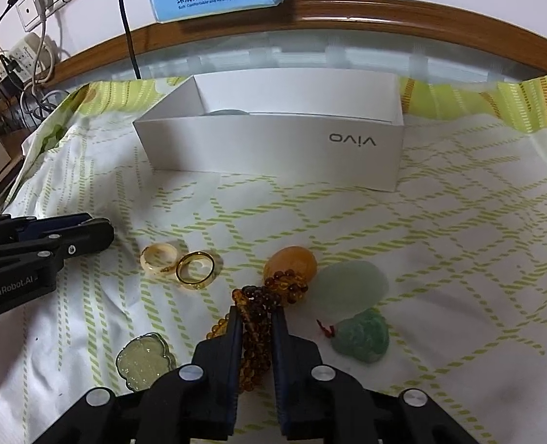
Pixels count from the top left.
**Question:** Compared with the spot at [21, 208], is the spot at [394, 402] closer to the camera?
**Answer:** Yes

**Question:** Need the camera-distance difference: the spot at [408, 155] minus the spot at [485, 325]. Report lengths in m. Roughly is fine.
**Answer:** 0.09m

**Question:** What's the range from the camera to the spot at [450, 62] (m)? Roughly is fine.
**Answer:** 0.25m

